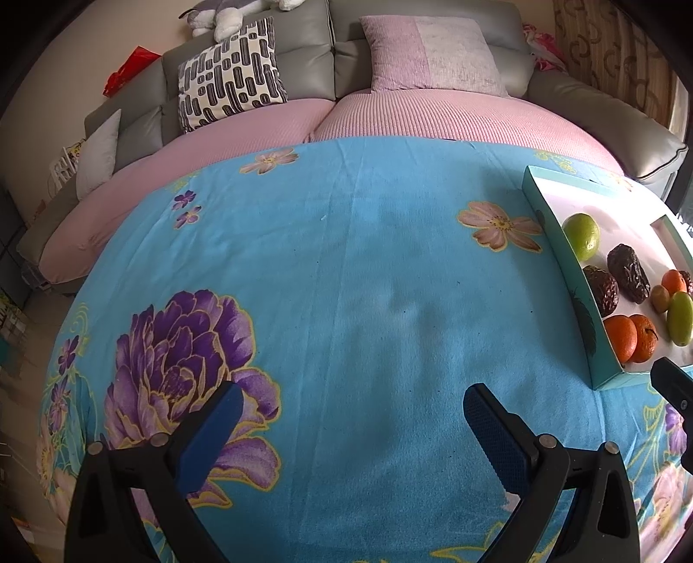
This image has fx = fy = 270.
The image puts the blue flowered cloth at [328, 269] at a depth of 20 cm.
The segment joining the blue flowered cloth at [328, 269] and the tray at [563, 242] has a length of 19 cm.
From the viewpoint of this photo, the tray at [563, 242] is 16 cm away.
